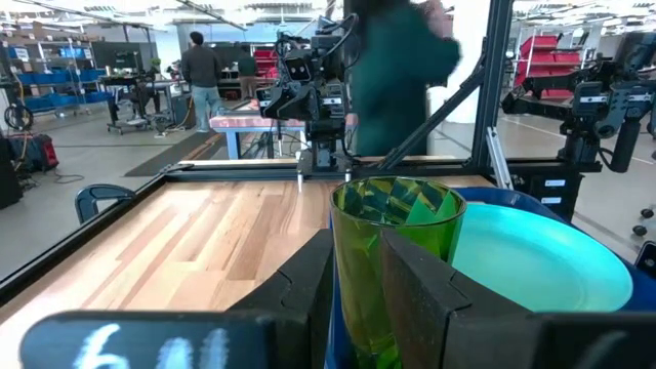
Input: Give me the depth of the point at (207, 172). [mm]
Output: ~783 millimetres
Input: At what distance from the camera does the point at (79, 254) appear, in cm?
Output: ~47 centimetres
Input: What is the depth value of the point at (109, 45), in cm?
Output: ~492 centimetres
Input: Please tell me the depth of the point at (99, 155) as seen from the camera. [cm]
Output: ~457 centimetres
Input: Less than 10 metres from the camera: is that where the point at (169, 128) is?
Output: yes
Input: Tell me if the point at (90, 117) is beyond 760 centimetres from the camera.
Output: no
